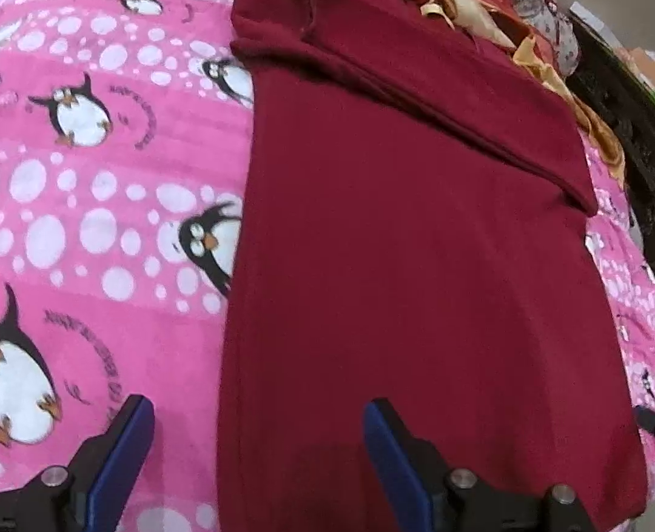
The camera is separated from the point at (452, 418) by 17 cm.
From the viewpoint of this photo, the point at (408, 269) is 20 cm away.
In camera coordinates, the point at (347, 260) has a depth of 19 cm.
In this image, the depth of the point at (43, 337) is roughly 11 cm.
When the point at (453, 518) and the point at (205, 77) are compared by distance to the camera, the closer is the point at (453, 518).
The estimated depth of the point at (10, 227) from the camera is 11 cm.
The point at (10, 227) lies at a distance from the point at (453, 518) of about 19 cm.
